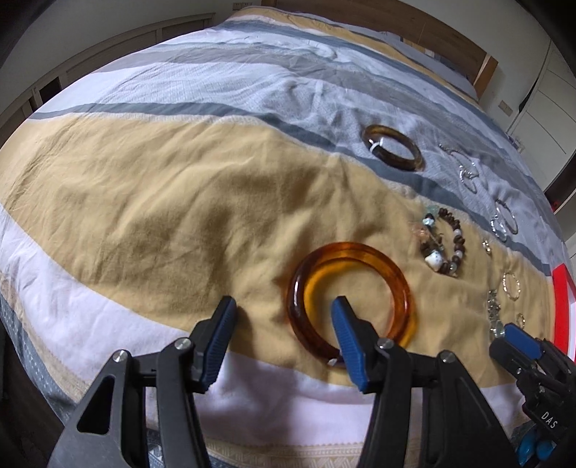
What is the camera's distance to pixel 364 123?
0.769ft

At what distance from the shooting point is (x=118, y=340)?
3.20 inches

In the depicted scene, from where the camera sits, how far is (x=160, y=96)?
0.21m

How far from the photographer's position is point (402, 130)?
250 mm

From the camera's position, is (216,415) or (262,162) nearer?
(216,415)

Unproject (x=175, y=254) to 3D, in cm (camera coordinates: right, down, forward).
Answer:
(-6.5, 1.1, 11.8)

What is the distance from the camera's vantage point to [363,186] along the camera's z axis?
166 mm

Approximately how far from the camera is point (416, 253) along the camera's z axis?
5.75 inches

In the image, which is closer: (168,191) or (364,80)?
(168,191)

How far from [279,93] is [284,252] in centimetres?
21.1

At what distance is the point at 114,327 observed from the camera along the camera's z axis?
3.35 inches

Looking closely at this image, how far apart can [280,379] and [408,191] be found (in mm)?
184

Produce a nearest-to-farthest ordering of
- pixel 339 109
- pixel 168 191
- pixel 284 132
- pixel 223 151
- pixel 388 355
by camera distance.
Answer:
pixel 388 355, pixel 168 191, pixel 223 151, pixel 284 132, pixel 339 109

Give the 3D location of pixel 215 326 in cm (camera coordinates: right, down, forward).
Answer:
(-3.0, 3.8, 8.4)

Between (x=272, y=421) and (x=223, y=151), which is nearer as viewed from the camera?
(x=272, y=421)

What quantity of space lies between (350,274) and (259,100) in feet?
0.66

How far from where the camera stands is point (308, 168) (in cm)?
15.6

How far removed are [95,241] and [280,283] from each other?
0.13m

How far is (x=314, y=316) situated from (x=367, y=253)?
0.05m

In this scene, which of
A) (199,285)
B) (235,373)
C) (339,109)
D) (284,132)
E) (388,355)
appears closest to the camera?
(388,355)

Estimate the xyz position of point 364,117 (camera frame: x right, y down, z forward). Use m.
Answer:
(0.095, -0.146, 0.241)

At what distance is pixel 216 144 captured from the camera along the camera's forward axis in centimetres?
16.1

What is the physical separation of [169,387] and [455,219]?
0.824 feet
